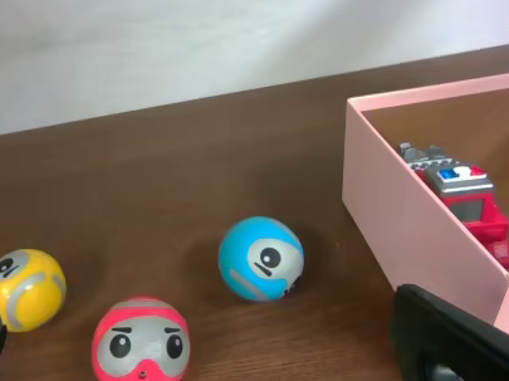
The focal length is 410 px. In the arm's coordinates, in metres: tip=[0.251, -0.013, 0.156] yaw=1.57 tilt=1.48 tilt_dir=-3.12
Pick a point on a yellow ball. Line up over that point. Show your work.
Yellow ball: pixel (24, 278)
Going straight down, the gripper lands: below the image
Offset right in the image ≈ -0.137 m
Offset up in the image ≈ 0.131 m
Image right, in the arm's axes = (cos(yaw), sin(yaw)) = (cos(1.57), sin(1.57)) = (0.001, 1.000)
Image up, in the arm's axes = (-sin(yaw), cos(yaw)) = (-1.000, 0.001)
Move = offset right * image right + offset up * image up = -0.137 * (0.001, 1.000) + 0.131 * (-1.000, 0.001) = (-0.131, -0.137) m
Target = tip + move = (0.251, -0.013) + (-0.131, -0.137) = (0.120, -0.150) m
Distance to move = sqrt((-0.131)^2 + (-0.137)^2) = 0.190 m
Lined up to begin with (within 0.02 m)? 0.190 >= 0.02, so no
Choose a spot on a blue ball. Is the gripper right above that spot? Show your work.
Blue ball: pixel (262, 253)
Going straight down, the gripper lands: below the image
Offset right in the image ≈ 0.024 m
Offset up in the image ≈ 0.131 m
Image right, in the arm's axes = (cos(yaw), sin(yaw)) = (cos(1.57), sin(1.57)) = (0.001, 1.000)
Image up, in the arm's axes = (-sin(yaw), cos(yaw)) = (-1.000, 0.001)
Move = offset right * image right + offset up * image up = 0.024 * (0.001, 1.000) + 0.131 * (-1.000, 0.001) = (-0.131, 0.024) m
Target = tip + move = (0.251, -0.013) + (-0.131, 0.024) = (0.120, 0.011) m
Distance to move = sqrt((-0.131)^2 + 0.024^2) = 0.133 m
Lined up (within 0.02 m)? 0.133 >= 0.02, so no
